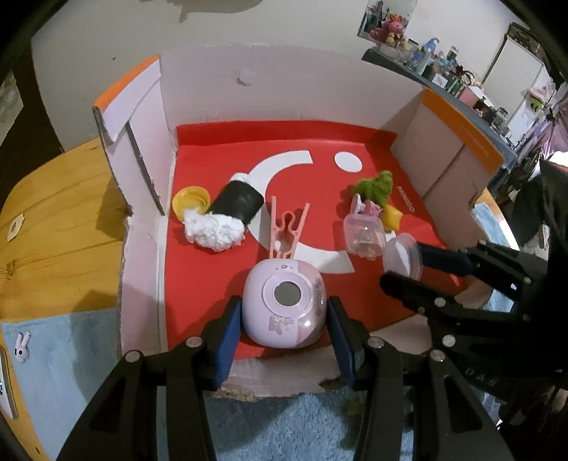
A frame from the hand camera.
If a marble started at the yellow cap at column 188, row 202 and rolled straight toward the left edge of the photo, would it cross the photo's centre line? No
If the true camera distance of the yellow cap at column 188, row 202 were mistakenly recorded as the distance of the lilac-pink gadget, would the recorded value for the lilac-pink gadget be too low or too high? Too high
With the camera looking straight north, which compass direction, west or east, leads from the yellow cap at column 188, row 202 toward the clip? East
